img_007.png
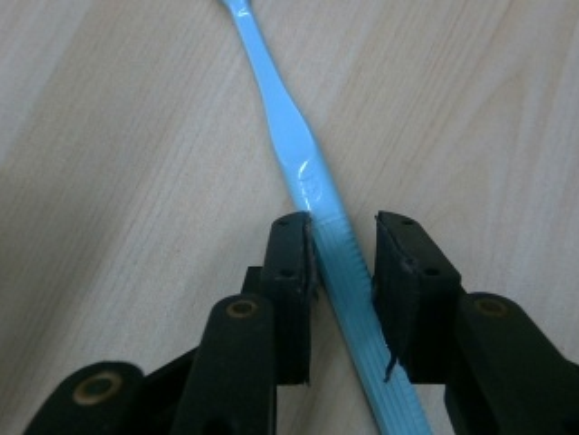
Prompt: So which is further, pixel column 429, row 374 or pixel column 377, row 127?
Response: pixel column 377, row 127

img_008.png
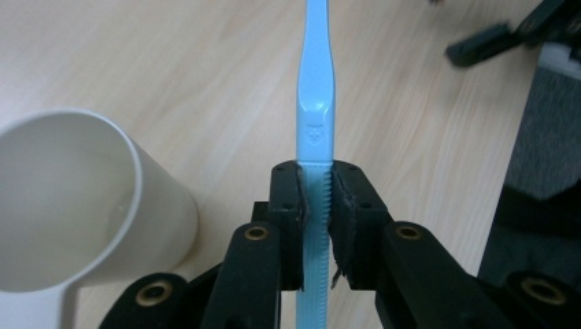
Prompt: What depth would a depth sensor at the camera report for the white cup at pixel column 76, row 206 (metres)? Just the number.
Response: 0.181

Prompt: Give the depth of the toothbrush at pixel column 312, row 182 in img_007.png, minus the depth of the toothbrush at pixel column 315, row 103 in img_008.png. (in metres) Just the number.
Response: 0.026

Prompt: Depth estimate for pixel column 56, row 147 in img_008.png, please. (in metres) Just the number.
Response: 0.148

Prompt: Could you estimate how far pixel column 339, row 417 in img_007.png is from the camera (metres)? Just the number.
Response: 0.109

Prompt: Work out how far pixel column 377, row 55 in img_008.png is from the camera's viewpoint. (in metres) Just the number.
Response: 0.255

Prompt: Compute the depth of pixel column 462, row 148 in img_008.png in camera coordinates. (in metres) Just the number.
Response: 0.229

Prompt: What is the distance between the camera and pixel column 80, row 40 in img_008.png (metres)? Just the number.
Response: 0.260

